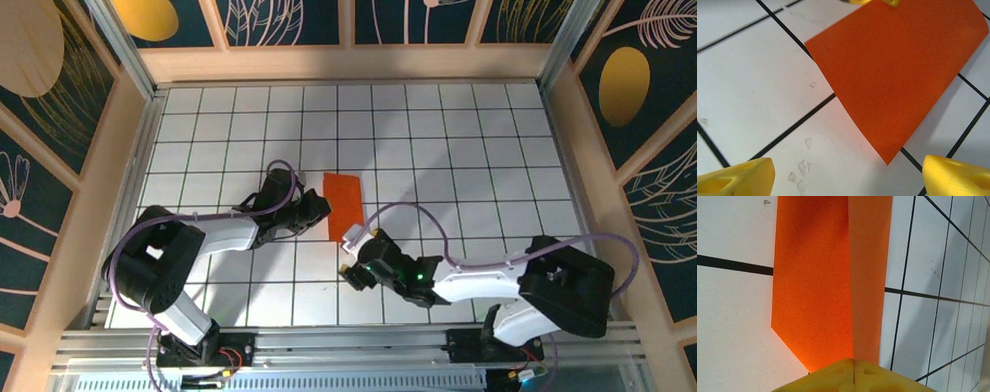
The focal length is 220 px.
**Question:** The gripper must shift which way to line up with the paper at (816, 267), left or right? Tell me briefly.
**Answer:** left

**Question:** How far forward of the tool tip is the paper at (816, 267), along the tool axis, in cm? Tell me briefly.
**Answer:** About 5.0 cm along the axis.

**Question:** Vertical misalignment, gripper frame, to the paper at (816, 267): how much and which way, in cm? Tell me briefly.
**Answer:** Go 2.8 cm up.

